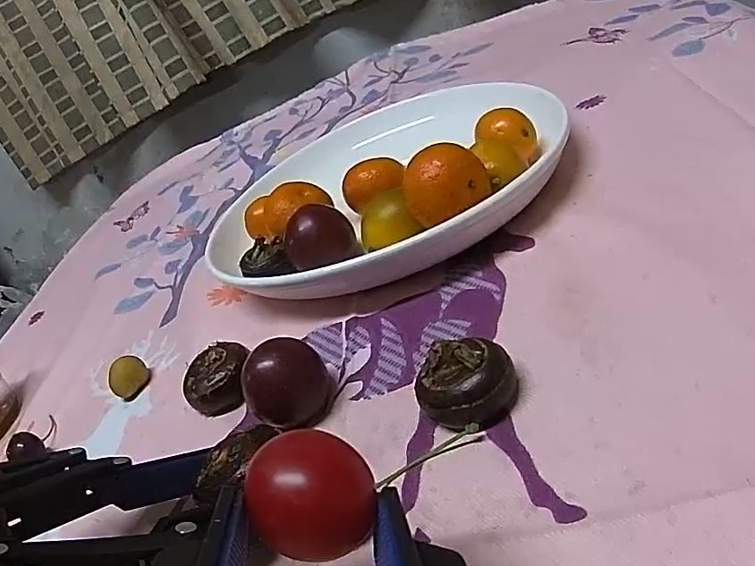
Is the small red tomato located at column 309, row 492 sitting left or right of the white oval plate located at column 448, row 113 in the photo?
Answer:
left
Is the white oval plate located at column 448, row 113 supposed to come closer to the camera or go farther from the camera to get to the small red tomato located at column 309, row 492?
Answer:
closer
Does the small red tomato located at column 309, row 492 measure under 4cm across?
Answer:
yes
What is the camera-frame offset (left/right, up/down, forward/back) of the white oval plate located at column 448, row 113 relative to the yellow-brown round fruit located at column 388, row 222? Round it.
Answer:
right by 7cm, up by 13cm, forward by 12cm
I need the image direction: is the small red tomato located at column 309, row 492 up or down from the white oval plate located at column 448, row 113 in this shot?
Answer:
down
